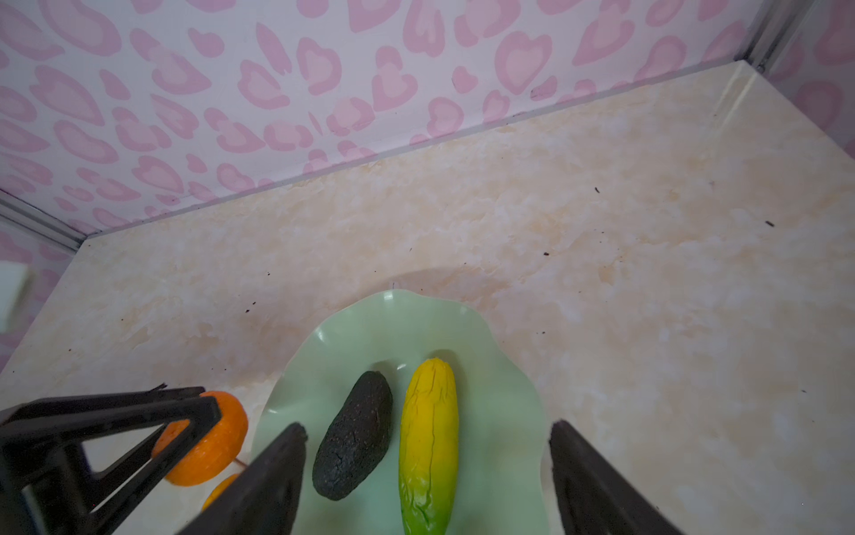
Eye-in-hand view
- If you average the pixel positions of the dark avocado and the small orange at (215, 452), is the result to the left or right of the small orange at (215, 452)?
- Right.
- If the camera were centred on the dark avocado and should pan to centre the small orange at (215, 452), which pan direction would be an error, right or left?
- Right.
